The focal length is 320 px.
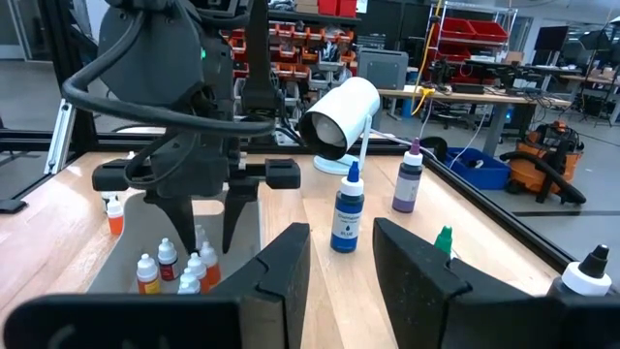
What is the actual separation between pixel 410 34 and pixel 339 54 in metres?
1.904

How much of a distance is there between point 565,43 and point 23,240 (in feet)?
14.934

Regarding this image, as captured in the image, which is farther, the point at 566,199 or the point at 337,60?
the point at 566,199

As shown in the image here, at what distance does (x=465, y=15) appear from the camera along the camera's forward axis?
3.589 m

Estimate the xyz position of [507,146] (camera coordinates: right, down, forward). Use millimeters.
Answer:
(1972, -292, 3151)

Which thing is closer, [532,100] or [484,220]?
[484,220]

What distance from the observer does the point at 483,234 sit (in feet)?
1.442

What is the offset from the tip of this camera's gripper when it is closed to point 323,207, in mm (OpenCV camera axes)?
(7, 31, 371)

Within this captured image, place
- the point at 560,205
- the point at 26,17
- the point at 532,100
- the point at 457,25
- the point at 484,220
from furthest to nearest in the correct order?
the point at 26,17 → the point at 457,25 → the point at 532,100 → the point at 560,205 → the point at 484,220

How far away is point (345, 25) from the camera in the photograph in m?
1.945

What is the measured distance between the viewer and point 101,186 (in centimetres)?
24.9

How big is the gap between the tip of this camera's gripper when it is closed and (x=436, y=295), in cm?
4.8

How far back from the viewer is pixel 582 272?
0.234 metres

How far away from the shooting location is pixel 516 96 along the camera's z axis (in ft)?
8.057

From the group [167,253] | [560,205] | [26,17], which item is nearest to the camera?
[167,253]

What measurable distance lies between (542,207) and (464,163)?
59.5 centimetres

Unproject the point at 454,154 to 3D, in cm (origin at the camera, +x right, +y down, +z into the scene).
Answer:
(117.7, -17.4, 257.9)

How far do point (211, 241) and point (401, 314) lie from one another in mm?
310

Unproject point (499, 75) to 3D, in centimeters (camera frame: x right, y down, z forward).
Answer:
(179.5, -96.3, 298.3)

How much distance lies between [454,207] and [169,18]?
0.476 metres

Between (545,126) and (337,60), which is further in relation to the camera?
(545,126)

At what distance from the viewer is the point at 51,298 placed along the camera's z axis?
35 millimetres

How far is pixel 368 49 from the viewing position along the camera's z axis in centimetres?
202.0

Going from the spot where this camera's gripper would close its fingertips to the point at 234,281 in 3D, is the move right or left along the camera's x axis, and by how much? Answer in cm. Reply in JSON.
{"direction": "left", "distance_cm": 2.6}

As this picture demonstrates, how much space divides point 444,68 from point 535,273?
253.9 cm

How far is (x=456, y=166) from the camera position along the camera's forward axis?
92.87 inches

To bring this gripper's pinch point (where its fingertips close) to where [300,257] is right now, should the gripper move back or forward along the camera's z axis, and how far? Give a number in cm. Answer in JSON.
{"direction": "back", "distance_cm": 3.3}
